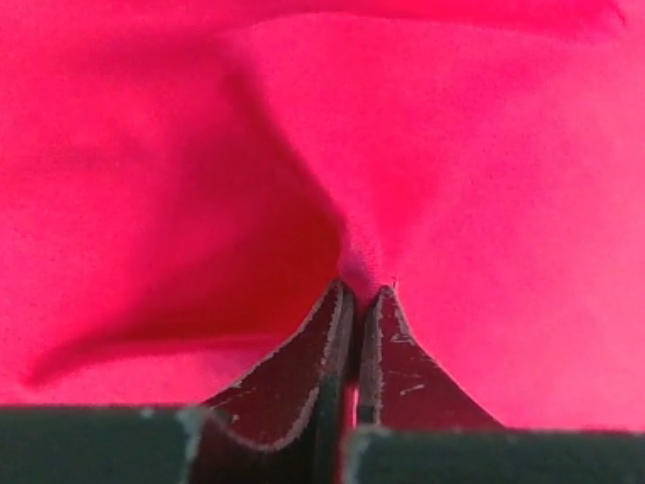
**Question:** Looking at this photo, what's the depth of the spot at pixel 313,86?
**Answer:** Looks like 16.1 centimetres.

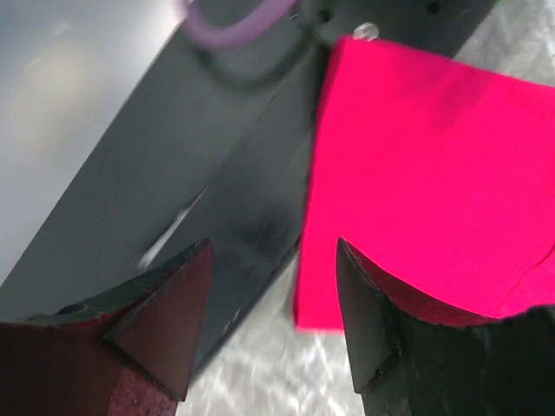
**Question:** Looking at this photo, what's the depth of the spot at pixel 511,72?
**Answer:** Looks like 19.7 centimetres.

